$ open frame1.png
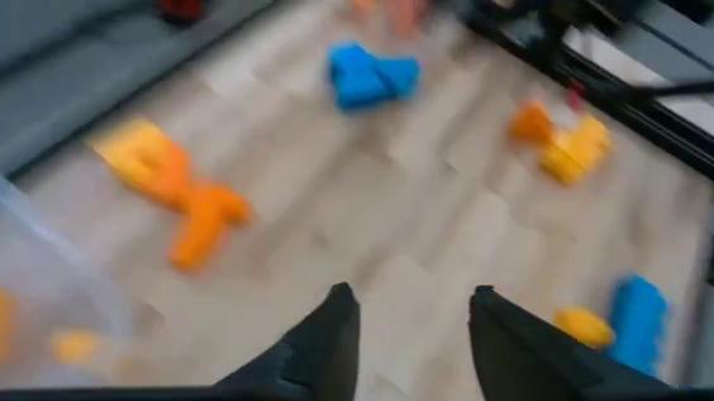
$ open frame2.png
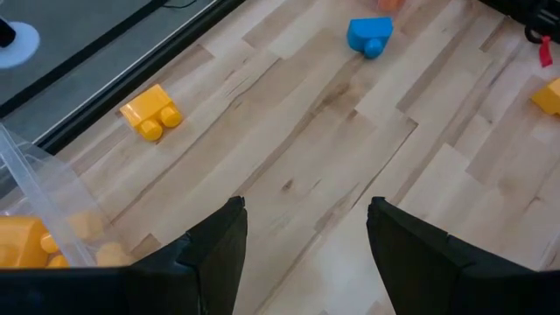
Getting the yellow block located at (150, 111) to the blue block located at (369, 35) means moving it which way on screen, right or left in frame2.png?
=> right
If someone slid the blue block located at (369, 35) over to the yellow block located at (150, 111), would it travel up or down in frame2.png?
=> down
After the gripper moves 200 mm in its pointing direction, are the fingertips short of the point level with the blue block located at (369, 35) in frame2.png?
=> yes
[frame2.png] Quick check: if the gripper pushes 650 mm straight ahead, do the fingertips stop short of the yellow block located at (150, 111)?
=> no
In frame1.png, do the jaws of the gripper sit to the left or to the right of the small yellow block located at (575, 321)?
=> left
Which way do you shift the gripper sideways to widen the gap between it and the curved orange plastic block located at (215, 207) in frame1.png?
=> right
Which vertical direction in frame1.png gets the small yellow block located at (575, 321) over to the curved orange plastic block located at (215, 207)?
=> up
